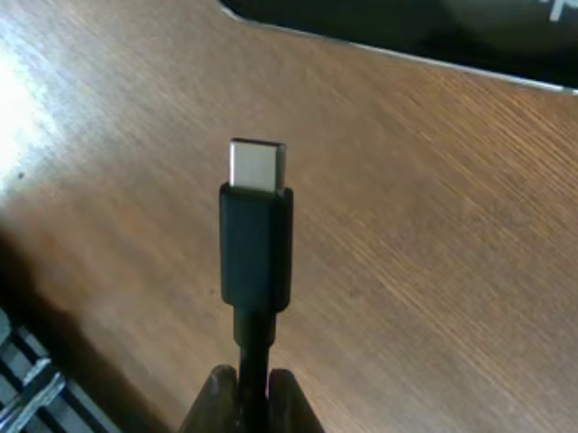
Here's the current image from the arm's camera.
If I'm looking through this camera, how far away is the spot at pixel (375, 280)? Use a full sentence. The spot at pixel (375, 280) sits 0.294 m from the camera.
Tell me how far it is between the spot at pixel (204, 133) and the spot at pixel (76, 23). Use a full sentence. The spot at pixel (76, 23) lies at a distance from the spot at pixel (204, 133) of about 0.106 m.
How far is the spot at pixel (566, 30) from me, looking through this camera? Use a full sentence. Seen from the camera, the spot at pixel (566, 30) lies at a depth of 0.083 m.
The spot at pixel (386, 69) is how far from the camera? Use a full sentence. The spot at pixel (386, 69) sits 0.288 m from the camera.
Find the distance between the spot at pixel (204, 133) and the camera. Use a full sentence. The spot at pixel (204, 133) appears at a camera distance of 0.313 m.
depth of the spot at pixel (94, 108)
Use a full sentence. The photo places the spot at pixel (94, 108) at a depth of 0.329 m.
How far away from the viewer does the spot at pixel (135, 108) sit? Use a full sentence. From the look of it, the spot at pixel (135, 108) is 0.322 m from the camera.
